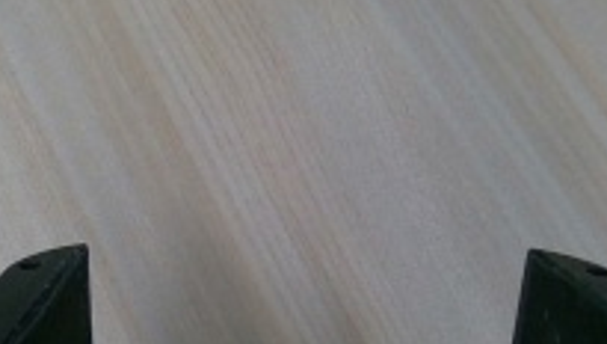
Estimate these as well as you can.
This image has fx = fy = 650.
How far into the scene is the spot at pixel (179, 226), counting from the camera (centimetres)? Approximately 14.7 centimetres
What's the depth of the spot at pixel (241, 117) in this frame (centimetres)? Approximately 15.5 centimetres
Estimate how far from the lens the spot at pixel (531, 105) is. Measure in centimetres. Approximately 16.6 centimetres
How far from the camera would you say the spot at pixel (217, 333) is (centimetres)? Approximately 14.3 centimetres
Is the spot at pixel (143, 312) at less than 27 centimetres from the camera? Reply YES or NO. YES
I need to know if the spot at pixel (392, 277) is closer than 20 centimetres to the camera. Reply YES or NO. YES
please estimate depth for the spot at pixel (199, 229)
Measure in centimetres. Approximately 14.8 centimetres
how far away is the spot at pixel (241, 117) from the spot at pixel (531, 105)
Measure in centimetres. Approximately 7.1 centimetres
